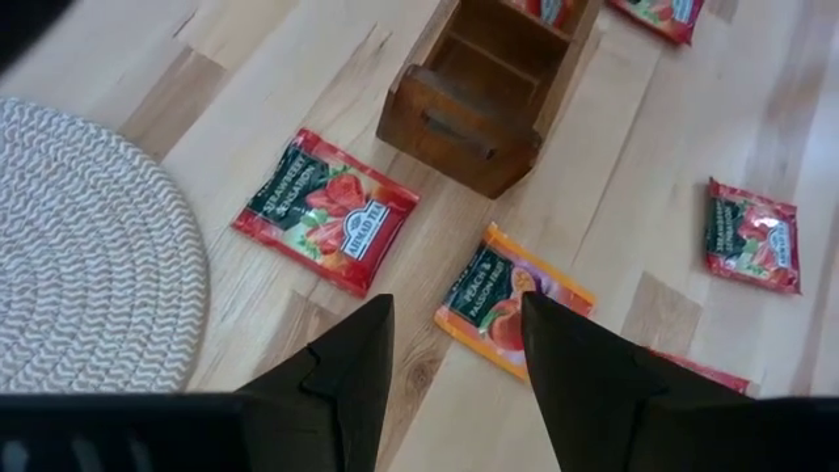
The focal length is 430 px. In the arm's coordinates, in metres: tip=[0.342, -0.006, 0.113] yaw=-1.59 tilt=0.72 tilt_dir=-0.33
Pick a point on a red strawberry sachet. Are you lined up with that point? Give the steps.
Red strawberry sachet: at (328, 211)
Going straight down, the gripper lands at: (383, 348)
Gap right in the image ≈ -0.032 m
Gap up in the image ≈ 0.067 m
Image right, in the arm's axes = (cos(yaw), sin(yaw)) = (cos(-1.59), sin(-1.59)) = (-0.019, -1.000)
Image up, in the arm's axes = (-sin(yaw), cos(yaw)) = (1.000, -0.019)
Move = gap right × image right + gap up × image up = -0.032 × (-0.019, -1.000) + 0.067 × (1.000, -0.019) = (0.068, 0.031) m
Goal = tip + move = (0.342, -0.006) + (0.068, 0.031) = (0.410, 0.025) m
Distance to move = √(0.068² + 0.031²) = 0.075 m
Lined up (within 0.02 m)? 0.075 ≥ 0.02, so no
